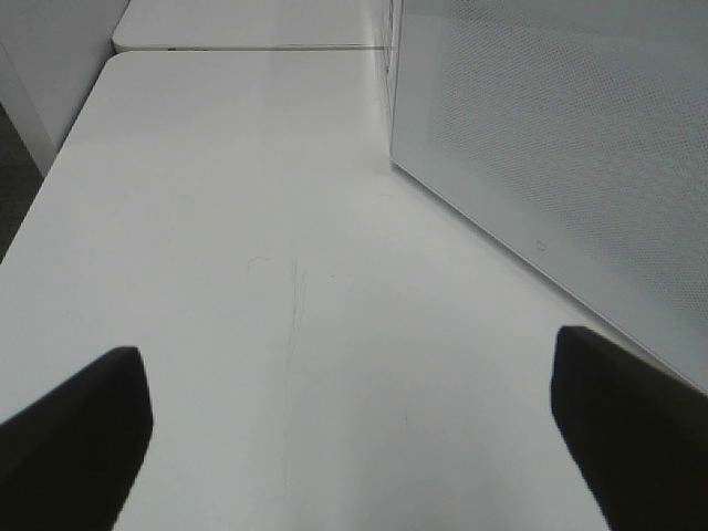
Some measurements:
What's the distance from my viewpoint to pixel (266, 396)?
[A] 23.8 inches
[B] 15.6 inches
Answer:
B
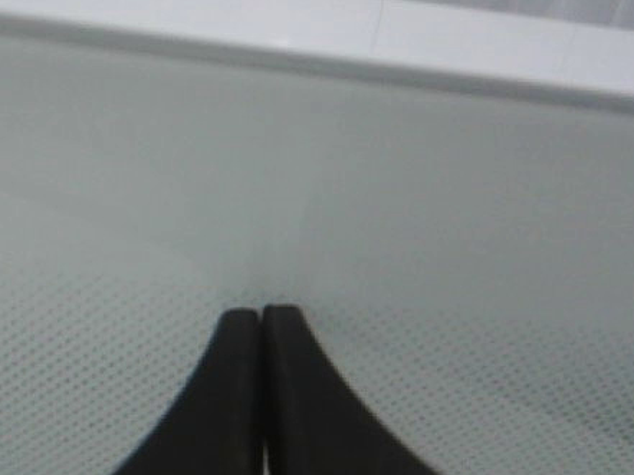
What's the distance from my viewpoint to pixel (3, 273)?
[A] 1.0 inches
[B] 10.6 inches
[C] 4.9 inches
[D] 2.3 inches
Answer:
C
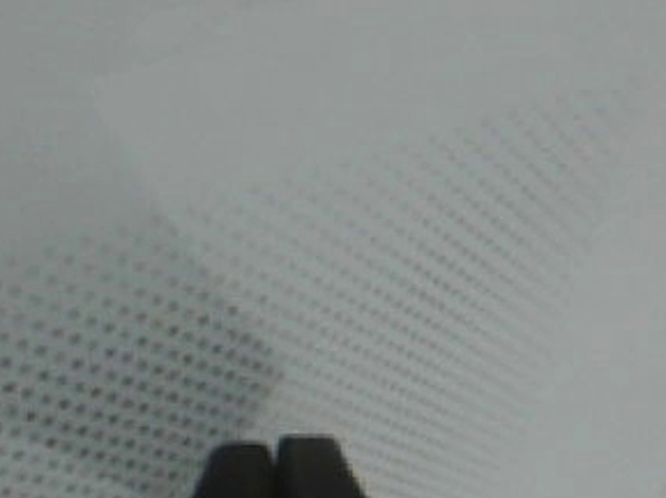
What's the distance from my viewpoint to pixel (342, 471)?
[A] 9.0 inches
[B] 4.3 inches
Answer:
B
